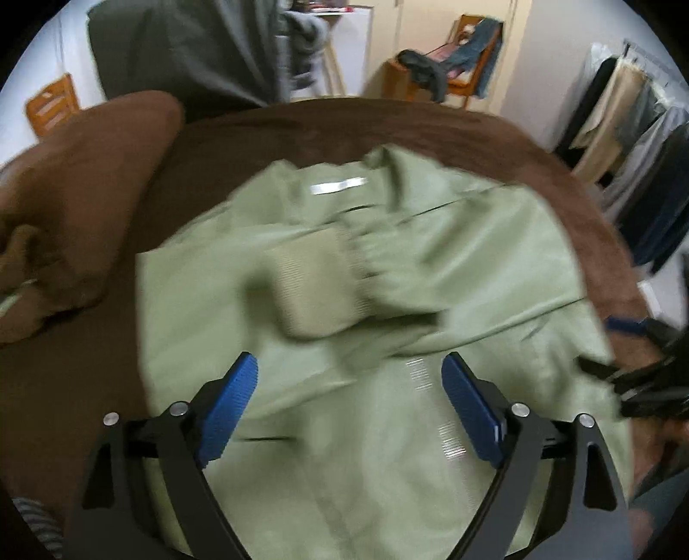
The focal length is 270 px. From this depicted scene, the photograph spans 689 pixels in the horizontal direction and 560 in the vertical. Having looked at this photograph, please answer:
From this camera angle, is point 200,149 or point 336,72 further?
point 336,72

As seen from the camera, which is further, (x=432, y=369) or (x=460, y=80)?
(x=460, y=80)

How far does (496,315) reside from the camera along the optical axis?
0.805 ft

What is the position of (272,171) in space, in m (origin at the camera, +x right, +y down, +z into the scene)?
(-0.089, -0.136, 0.293)

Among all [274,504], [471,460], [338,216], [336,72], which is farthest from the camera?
[336,72]

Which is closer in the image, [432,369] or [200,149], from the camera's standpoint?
[432,369]

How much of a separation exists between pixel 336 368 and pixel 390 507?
12.8 centimetres

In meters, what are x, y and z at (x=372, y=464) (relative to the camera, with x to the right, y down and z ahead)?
(0.020, 0.138, 0.170)

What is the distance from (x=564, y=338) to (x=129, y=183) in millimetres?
588

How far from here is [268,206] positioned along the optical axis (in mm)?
277

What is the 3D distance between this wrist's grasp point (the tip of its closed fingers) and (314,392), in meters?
0.093

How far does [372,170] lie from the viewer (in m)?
0.336

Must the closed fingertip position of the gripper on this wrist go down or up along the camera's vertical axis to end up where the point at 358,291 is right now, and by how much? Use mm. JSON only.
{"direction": "up", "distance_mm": 29}

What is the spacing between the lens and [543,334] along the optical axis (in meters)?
0.233

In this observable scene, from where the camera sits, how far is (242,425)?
18.1 centimetres

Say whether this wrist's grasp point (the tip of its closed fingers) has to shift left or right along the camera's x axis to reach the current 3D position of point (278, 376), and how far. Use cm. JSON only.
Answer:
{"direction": "left", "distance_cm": 5.6}

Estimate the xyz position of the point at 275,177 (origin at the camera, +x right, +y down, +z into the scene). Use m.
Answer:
(-0.083, -0.126, 0.288)

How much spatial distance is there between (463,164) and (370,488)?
1.512 feet

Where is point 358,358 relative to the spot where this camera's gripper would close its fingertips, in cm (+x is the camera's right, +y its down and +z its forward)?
(1.0, 2.8, 8.9)

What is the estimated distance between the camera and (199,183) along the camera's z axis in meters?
0.336

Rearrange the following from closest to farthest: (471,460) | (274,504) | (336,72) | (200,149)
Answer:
(274,504)
(471,460)
(200,149)
(336,72)

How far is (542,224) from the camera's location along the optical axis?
284mm

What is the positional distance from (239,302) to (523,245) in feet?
1.079

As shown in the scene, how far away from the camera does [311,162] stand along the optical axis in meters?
0.362

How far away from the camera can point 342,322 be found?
21.1 cm

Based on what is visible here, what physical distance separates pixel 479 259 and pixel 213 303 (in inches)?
11.27

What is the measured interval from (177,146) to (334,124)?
1.030 feet
